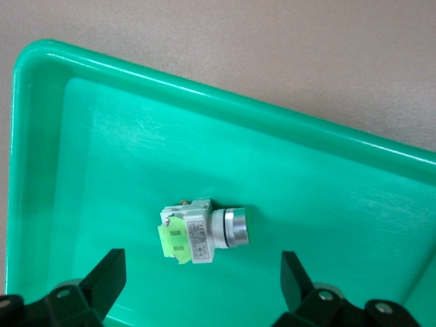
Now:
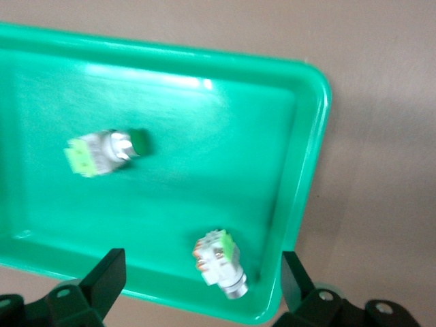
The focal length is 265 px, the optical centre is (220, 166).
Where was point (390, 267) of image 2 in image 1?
out of view
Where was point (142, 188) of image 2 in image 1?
[232, 270]
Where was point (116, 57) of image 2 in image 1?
[247, 120]
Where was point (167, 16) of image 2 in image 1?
[322, 78]
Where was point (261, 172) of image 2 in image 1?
[391, 277]
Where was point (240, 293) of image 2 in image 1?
out of view
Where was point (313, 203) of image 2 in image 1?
out of view
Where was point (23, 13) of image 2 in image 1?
[126, 43]
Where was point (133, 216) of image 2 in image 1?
[213, 298]
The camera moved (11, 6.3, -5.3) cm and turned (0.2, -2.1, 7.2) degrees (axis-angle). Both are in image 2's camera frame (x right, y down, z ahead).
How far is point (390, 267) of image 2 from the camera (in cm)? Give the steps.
Match in image 1: out of view, so can't triangulate
Depth ≈ 25.9 cm
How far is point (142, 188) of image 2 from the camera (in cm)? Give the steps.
Match in image 1: (232, 270)
Lens distortion: small
With the camera's turn undone = (232, 270) rotated by (-0.2, 2.1, -7.2) degrees = (255, 268)
Disparity in x = 255 − 142 = 113 px
Pixels from centre = 255 − 220 = 35 px
Depth = (focal length × move right − pixels from centre × move ahead) / disparity = (265 × 11 − 35 × (-5.3)) / 113 = (2915 − (-185.5)) / 113 = 3100.5 / 113 = 27.4 cm
